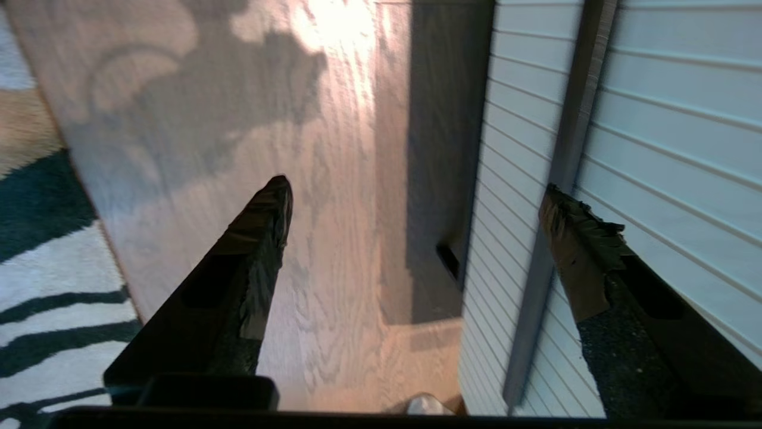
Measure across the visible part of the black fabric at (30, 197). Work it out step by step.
Physical size ~ 8.7 cm
Edge pixels: (18, 169), (49, 240)
Apparent size = sqrt((49 - 18)**2 + (240 - 169)**2) = 77 px
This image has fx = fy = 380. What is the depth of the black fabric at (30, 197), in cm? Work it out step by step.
Depth = focal length * physical size / apparent size = 380 * 8.7 / 77 = 42.9 cm
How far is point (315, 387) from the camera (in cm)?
67.6
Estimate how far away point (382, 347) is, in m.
0.671
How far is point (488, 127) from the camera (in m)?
0.380
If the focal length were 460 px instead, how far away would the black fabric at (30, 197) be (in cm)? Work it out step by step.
Depth = focal length * physical size / apparent size = 460 * 8.7 / 77 = 52.0 cm
